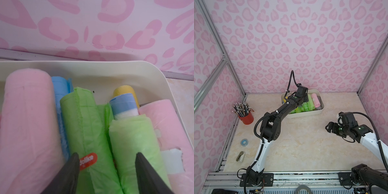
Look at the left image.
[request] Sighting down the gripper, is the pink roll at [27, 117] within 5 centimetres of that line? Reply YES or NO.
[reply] NO.
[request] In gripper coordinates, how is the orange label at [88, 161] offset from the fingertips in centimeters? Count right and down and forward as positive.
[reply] (-1.8, 1.0, 0.4)
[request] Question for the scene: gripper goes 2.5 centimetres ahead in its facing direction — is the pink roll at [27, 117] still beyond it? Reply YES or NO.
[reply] NO.
